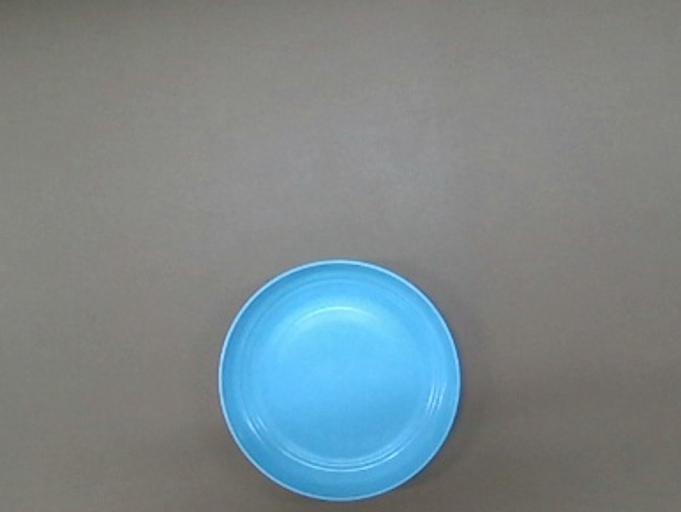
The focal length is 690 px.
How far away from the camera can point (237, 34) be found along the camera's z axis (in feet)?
1.926

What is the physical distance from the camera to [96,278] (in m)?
0.590

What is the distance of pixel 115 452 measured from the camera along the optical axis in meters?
0.586

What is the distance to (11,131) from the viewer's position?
1.952ft

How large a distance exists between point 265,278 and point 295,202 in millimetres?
69

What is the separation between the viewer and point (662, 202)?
569 mm

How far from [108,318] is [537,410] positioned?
0.374m

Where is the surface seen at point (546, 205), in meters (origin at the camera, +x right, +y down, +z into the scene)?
(0.172, -0.042, 0.573)

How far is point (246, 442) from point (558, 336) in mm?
275

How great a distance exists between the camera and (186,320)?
0.585m

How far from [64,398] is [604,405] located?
0.462m

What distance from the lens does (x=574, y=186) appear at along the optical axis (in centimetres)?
57.2

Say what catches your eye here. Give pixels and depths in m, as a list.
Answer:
- empty blue plate [337, 380]: 0.572 m

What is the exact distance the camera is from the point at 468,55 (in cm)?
57.8

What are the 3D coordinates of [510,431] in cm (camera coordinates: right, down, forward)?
(14.3, 14.8, 57.1)
